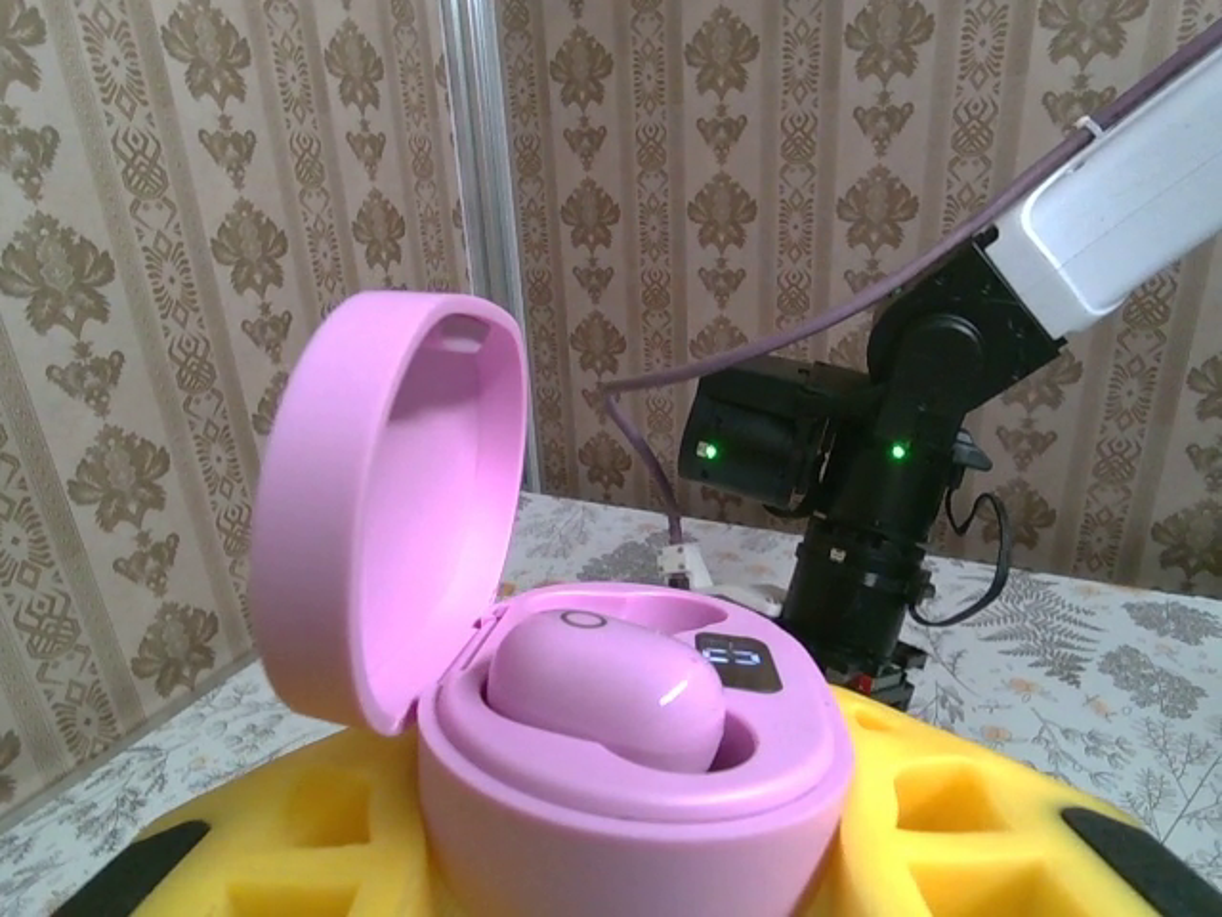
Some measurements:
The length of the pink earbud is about 2.0 centimetres.
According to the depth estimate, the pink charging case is 5.1 centimetres from the camera.
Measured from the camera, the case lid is 8.4 centimetres away.
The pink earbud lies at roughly 6.0 centimetres from the camera.
